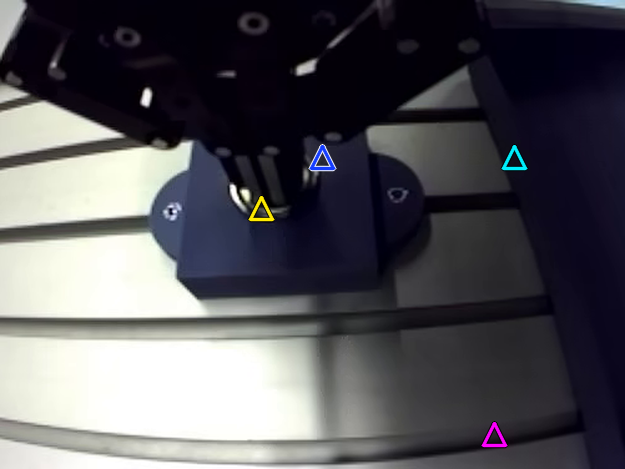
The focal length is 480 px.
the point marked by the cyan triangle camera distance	194 mm
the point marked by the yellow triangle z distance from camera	177 mm
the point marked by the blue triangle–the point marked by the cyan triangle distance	84 mm
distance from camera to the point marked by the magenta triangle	161 mm
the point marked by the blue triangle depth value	188 mm
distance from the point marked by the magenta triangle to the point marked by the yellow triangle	123 mm
